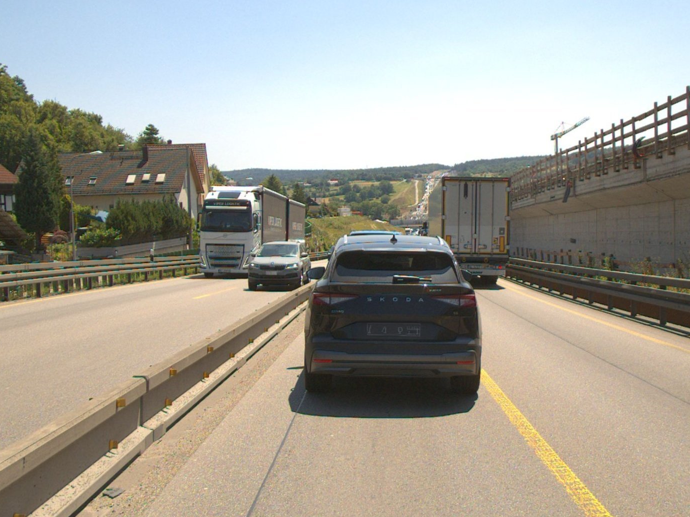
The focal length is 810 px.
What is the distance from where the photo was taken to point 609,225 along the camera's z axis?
114 ft

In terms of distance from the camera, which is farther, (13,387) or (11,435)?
(13,387)

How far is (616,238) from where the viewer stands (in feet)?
111

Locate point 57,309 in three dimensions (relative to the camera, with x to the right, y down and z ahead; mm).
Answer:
(-6594, 1113, 18825)

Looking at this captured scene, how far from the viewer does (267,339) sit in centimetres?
1241

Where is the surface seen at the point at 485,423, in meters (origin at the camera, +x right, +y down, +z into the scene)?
(1.22, 1.37, 6.97)

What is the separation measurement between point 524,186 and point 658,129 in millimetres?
24792

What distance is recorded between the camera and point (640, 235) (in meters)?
30.7

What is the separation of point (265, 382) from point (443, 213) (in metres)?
21.7

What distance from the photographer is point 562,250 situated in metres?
44.8

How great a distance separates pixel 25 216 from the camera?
182ft

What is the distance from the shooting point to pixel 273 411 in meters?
7.40

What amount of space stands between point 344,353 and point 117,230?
2097 inches

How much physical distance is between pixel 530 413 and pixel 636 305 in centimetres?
1454

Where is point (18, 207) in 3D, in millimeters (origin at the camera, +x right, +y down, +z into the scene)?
(-22232, -3322, 55885)

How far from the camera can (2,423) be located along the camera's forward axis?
280 inches

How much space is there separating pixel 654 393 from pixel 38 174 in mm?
53858

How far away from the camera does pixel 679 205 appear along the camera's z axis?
86.9 feet

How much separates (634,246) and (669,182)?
22.0ft

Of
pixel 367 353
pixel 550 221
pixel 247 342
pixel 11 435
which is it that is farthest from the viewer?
pixel 550 221

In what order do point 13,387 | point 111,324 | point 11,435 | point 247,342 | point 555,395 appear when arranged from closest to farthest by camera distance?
point 11,435 < point 555,395 < point 13,387 < point 247,342 < point 111,324

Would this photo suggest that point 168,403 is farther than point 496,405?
No
